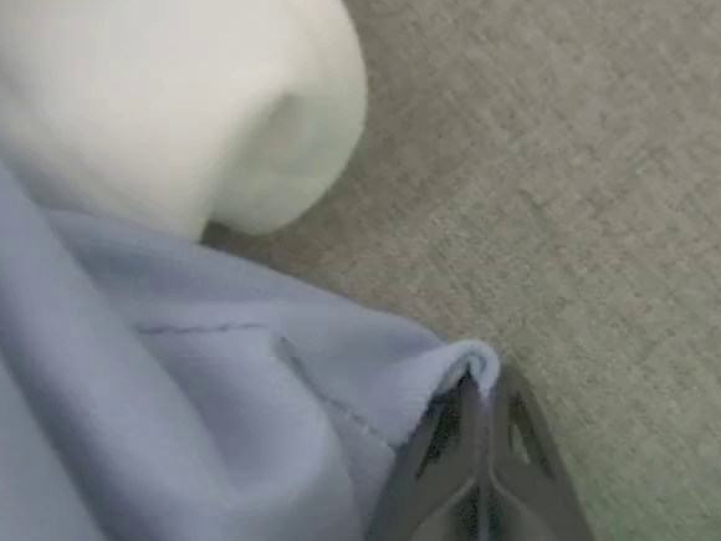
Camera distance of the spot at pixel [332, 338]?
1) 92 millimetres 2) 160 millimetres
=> 1) 92 millimetres
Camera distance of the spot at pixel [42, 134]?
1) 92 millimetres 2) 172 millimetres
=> 1) 92 millimetres
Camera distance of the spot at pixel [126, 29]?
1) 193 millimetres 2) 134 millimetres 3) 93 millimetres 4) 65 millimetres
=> 3) 93 millimetres
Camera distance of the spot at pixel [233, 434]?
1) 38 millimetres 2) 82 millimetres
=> 2) 82 millimetres
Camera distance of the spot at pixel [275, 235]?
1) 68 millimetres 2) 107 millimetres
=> 2) 107 millimetres
